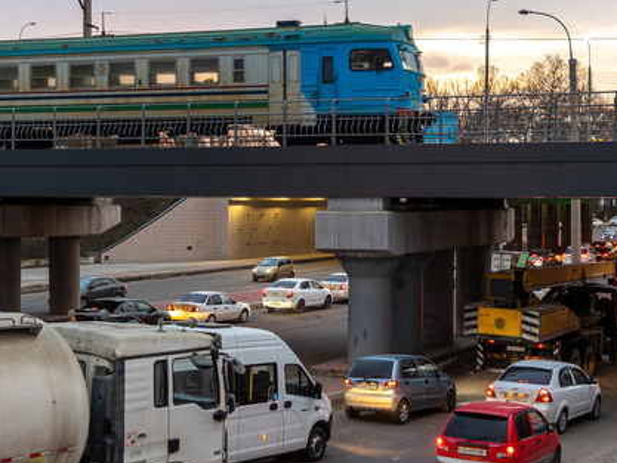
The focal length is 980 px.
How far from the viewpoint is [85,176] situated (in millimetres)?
28627

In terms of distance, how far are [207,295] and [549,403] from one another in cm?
1983

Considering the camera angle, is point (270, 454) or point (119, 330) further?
point (270, 454)

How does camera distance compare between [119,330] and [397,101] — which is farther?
[397,101]

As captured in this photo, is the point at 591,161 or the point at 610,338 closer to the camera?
the point at 591,161

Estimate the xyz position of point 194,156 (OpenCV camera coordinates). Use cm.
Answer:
(-315, -208, 2711)

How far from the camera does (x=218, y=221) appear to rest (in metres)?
65.0

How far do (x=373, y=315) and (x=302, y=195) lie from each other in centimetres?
375

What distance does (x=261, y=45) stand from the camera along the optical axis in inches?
1150

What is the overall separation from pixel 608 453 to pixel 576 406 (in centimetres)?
241

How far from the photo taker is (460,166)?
24.8 m

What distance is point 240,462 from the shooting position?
16217mm

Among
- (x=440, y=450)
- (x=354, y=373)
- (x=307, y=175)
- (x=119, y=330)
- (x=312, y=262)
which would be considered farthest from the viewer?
(x=312, y=262)

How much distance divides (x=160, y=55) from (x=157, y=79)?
0.73 m

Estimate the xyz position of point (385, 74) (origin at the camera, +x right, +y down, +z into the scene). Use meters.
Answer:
(2.19, -4.47, 28.02)

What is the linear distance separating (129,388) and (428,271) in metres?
21.5

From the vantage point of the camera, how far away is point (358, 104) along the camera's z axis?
28224 mm

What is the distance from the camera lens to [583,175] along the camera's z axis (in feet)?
77.2

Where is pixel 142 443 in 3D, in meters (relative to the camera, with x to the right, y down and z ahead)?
(-1.98, 2.53, 11.67)

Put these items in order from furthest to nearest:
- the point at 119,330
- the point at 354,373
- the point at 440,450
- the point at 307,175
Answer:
the point at 307,175
the point at 354,373
the point at 440,450
the point at 119,330

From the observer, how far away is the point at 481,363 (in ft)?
82.8

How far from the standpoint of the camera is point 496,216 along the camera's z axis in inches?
1292

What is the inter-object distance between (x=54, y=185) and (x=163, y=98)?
14.3ft
